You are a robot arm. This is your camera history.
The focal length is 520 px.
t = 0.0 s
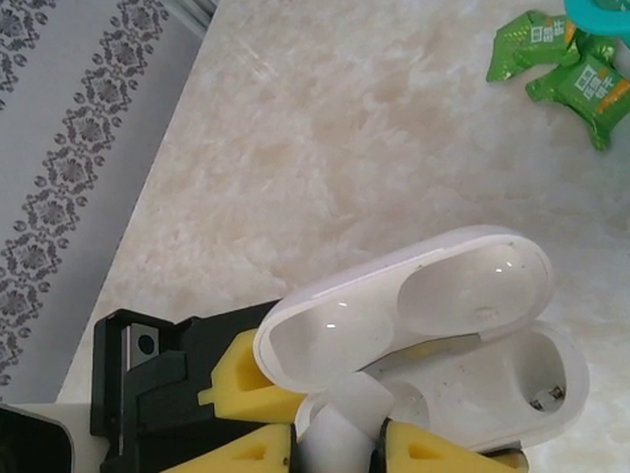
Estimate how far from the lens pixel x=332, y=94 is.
22 inches, roughly.

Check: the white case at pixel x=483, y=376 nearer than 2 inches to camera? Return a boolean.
false

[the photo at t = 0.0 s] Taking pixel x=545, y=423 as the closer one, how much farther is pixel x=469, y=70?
Something like 14 inches.

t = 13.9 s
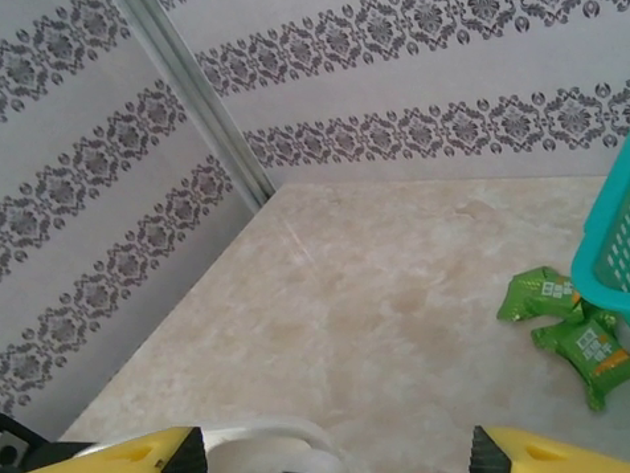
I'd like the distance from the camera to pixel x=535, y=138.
Looks like 22 inches.

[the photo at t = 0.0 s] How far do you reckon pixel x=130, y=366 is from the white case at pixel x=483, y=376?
About 4 inches, straight-line.

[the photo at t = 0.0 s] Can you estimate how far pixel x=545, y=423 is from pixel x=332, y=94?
Estimated: 19 inches.

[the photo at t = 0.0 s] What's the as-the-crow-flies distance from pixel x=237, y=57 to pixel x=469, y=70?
Close to 13 inches.

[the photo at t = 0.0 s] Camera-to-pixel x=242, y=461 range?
Approximately 3 inches.

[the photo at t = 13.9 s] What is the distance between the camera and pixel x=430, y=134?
Depth: 25 inches.

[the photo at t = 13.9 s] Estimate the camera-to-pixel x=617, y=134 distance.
20 inches from the camera.

